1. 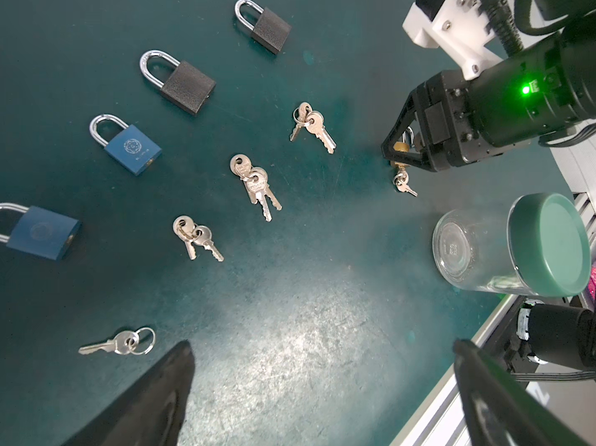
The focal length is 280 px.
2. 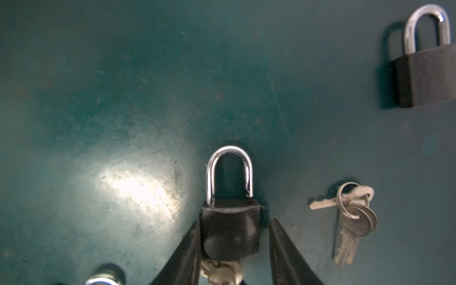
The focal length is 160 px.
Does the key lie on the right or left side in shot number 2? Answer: Right.
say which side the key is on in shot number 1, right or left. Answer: Left.
